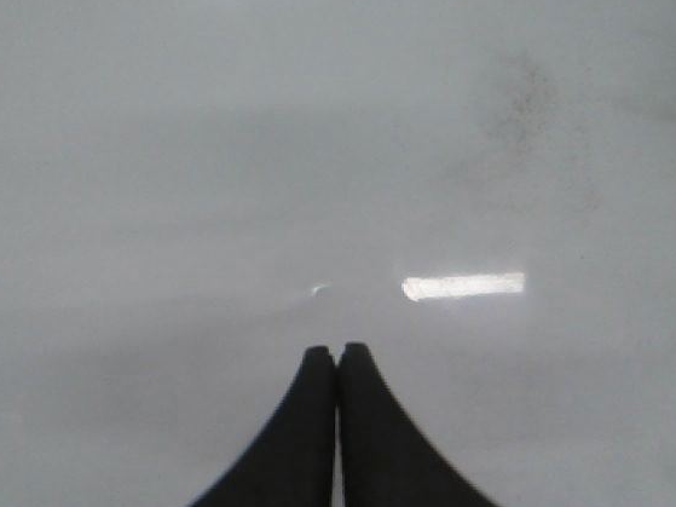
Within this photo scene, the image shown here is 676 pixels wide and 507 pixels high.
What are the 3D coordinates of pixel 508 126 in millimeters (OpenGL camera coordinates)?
(54, 40, -185)

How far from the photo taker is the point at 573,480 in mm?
191

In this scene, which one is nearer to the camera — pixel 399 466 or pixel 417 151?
pixel 399 466

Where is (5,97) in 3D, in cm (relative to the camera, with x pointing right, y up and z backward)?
(-10.7, 5.0, -19.0)

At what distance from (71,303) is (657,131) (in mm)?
192

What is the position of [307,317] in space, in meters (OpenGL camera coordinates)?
(-0.010, -0.020, -0.191)

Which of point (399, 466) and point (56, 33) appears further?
point (56, 33)

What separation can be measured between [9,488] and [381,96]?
0.573 feet

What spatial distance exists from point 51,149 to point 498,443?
170 mm

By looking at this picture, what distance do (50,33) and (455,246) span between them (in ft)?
0.48

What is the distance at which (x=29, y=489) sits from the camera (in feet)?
0.65

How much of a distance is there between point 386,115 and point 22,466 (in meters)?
0.16

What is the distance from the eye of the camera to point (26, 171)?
191 millimetres

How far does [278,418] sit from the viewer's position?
0.09 m

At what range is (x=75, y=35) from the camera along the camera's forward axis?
188 mm

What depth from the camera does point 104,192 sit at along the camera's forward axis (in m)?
0.19

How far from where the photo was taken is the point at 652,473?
19.0 cm

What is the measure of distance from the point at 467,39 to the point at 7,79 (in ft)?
0.48

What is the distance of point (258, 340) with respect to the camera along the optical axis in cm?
19.2

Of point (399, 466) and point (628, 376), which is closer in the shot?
point (399, 466)

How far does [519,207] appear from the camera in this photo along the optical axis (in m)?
0.19
